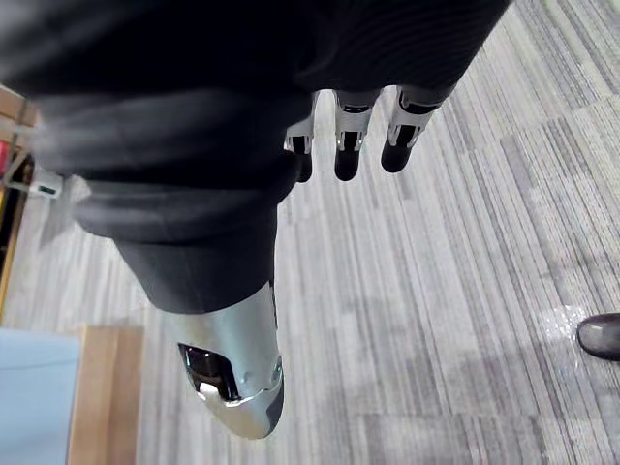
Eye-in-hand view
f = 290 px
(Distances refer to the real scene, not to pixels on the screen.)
Estimate the distance that separates the point at 448,207 and the point at 361,362. Roughly is fine. -> 37 centimeters.
The point at 138,295 is how far from the camera? Roughly is fine. -> 124 centimeters.
depth of the point at 585,433
Roughly is fine. -> 41 centimeters.
Distance of the point at 613,403 from camera < 30 centimeters? (Y/N) -> N.
the point at 448,207 further than 81 centimeters from cam
(Y/N) -> N.
